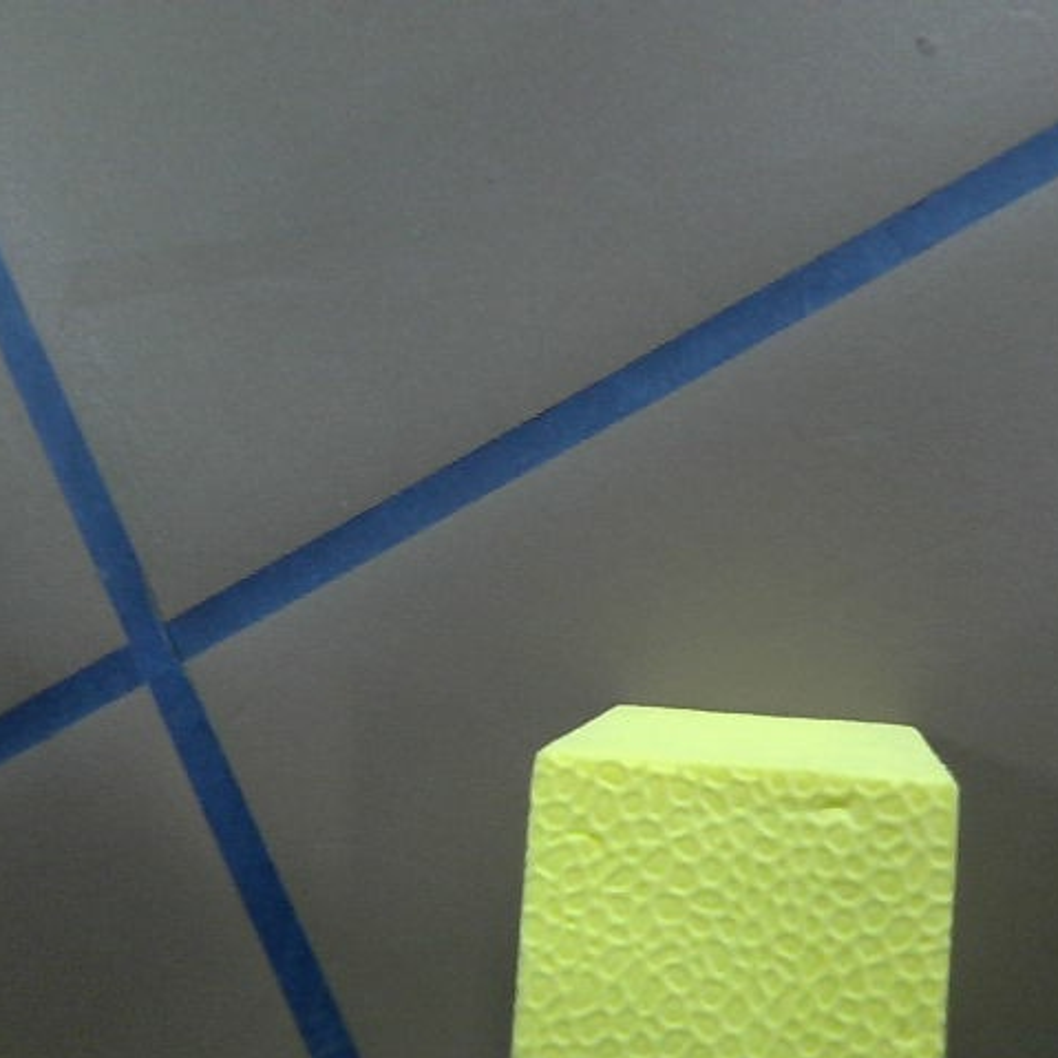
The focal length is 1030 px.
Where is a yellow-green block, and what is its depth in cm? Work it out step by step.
Pixel: (741, 882)
Opposite edges: (526, 879), (951, 905)
Size in the image = sqrt((951 - 526)**2 + (905 - 879)**2) = 426 px
True size ~ 6.0 cm
Depth = focal length * true size / size in the image = 1030 * 6.0 / 426 = 14.5 cm
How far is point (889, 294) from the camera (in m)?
0.208
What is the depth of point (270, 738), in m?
0.220
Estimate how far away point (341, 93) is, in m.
0.228
